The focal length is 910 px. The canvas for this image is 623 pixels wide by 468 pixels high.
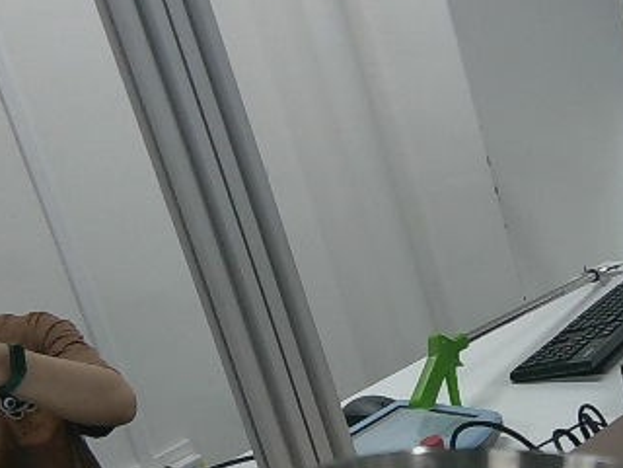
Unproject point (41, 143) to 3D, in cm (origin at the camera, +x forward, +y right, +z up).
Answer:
(253.4, -71.6, 23.8)

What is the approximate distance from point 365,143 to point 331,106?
148 mm

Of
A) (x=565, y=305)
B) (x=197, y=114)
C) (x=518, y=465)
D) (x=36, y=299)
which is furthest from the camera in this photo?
(x=36, y=299)

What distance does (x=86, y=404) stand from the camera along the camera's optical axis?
4.403 ft

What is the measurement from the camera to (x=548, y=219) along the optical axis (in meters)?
2.643

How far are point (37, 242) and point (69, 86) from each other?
1.446ft

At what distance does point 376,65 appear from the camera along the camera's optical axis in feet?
8.820

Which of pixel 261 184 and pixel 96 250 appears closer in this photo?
pixel 261 184

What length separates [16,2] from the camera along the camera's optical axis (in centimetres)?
253.2

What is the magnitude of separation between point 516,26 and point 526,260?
671mm

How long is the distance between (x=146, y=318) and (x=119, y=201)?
1.119 ft

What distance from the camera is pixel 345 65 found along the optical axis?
274.0cm

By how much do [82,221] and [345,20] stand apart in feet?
3.115

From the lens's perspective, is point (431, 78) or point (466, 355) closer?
point (466, 355)

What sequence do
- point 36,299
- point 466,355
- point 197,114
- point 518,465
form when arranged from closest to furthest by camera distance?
point 518,465
point 197,114
point 466,355
point 36,299

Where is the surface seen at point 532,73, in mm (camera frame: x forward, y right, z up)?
(2648, 645, 469)

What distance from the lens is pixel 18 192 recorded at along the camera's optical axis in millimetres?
2484

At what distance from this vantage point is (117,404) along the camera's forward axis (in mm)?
1387

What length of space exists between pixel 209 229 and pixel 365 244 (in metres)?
2.329

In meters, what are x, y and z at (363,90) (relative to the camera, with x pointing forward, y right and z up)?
(2.754, 0.156, 0.426)

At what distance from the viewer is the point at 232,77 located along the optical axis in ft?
1.931

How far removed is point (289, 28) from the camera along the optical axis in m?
2.894

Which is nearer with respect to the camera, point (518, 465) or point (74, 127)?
point (518, 465)
